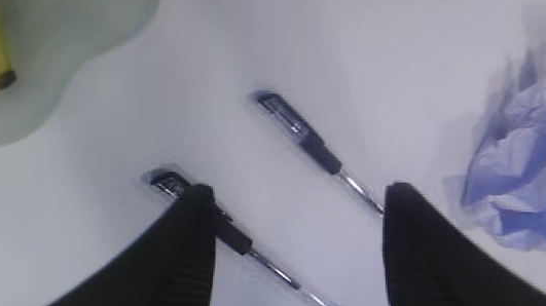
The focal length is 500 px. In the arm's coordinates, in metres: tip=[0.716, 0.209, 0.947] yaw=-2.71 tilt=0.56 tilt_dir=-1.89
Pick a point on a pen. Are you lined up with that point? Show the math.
Pen: at (166, 181)
Going straight down, the gripper lands at: (174, 151)
Offset right in the image ≈ -0.005 m
Offset up in the image ≈ -0.015 m
Image right, in the arm's axes = (cos(yaw), sin(yaw)) = (cos(-2.71), sin(-2.71)) = (-0.908, -0.418)
Image up, in the arm's axes = (-sin(yaw), cos(yaw)) = (0.418, -0.908)
Move = offset right × image right + offset up × image up = -0.005 × (-0.908, -0.418) + (-0.015) × (0.418, -0.908) = (-0.002, 0.016) m
New position = tip + move = (0.716, 0.209) + (-0.002, 0.016) = (0.714, 0.225) m
Length of the move = √((-0.002)² + 0.016²) = 0.016 m
Lined up (within 0.02 m)? 0.016 < 0.02, so yes
